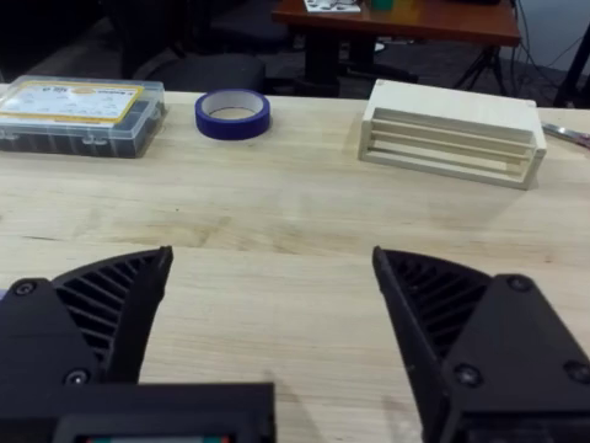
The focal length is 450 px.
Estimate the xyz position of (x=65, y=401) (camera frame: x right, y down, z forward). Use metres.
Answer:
(-0.051, 0.040, 0.098)

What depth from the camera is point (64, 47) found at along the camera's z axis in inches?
117.41

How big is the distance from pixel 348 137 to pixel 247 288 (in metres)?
0.272

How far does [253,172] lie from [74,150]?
0.210 metres

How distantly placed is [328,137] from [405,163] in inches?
4.04

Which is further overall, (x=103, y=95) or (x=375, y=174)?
(x=103, y=95)

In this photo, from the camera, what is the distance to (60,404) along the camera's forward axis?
98 mm

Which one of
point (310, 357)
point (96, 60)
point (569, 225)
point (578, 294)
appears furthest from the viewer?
point (96, 60)

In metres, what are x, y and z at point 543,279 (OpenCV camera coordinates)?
(0.212, 0.050, 0.399)

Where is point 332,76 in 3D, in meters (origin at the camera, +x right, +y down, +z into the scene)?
(0.128, -0.502, 1.564)

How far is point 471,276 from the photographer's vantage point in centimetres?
15.3

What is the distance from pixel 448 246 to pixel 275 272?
6.39 inches

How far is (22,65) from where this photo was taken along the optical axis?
265.0 cm

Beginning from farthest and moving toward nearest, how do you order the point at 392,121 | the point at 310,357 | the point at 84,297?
1. the point at 392,121
2. the point at 310,357
3. the point at 84,297

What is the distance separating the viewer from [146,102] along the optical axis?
540 millimetres

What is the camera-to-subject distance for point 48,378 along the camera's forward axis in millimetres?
107

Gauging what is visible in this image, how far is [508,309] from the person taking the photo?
134 millimetres

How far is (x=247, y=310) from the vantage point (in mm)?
355

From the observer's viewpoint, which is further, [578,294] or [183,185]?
[183,185]

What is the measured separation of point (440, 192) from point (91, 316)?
1.369ft

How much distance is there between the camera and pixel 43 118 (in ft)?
1.623

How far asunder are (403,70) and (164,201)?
90.21 inches
